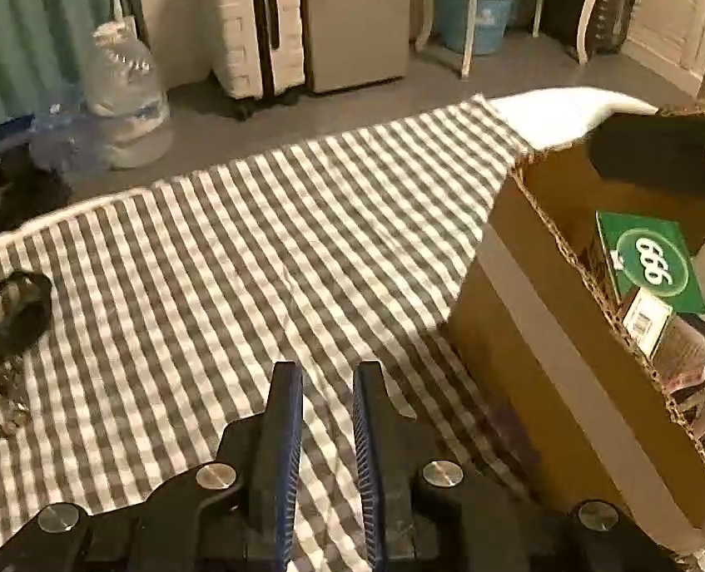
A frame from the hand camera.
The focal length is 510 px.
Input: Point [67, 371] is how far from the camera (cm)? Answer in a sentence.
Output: Point [67, 371] is at a depth of 35.9 cm.
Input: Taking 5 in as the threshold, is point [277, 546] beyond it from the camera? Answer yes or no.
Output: no
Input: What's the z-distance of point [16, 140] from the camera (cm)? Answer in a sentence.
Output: From where the picture was taken, point [16, 140] is about 159.2 cm away.
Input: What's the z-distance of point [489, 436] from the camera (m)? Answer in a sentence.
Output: Point [489, 436] is at a depth of 0.328 m.
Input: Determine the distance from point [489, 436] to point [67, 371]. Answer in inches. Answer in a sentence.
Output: The straight-line distance between point [489, 436] and point [67, 371] is 12.5 in.
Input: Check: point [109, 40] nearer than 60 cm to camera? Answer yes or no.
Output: no
